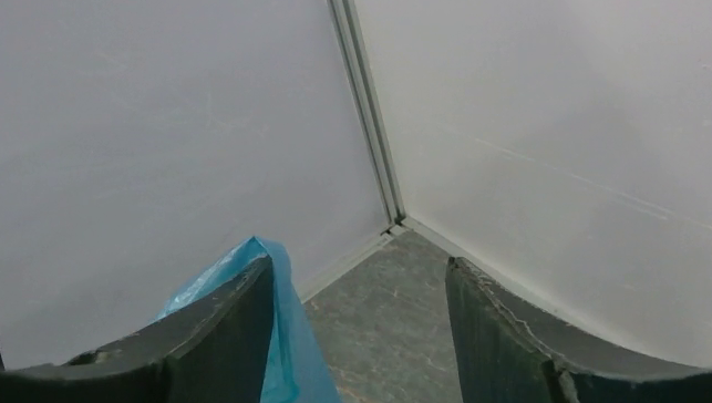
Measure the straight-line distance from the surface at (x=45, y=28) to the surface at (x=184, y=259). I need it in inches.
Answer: 14.4
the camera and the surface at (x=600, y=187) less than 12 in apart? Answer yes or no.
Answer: no
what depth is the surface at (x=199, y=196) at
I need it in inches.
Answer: 29.1
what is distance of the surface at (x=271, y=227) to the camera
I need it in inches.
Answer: 32.8
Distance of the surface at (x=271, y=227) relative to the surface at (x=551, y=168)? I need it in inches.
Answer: 18.5
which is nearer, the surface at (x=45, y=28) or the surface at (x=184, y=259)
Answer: surface at (x=45, y=28)
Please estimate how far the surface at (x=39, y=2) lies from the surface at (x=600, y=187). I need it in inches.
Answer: 26.0
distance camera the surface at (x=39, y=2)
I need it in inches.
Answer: 21.3
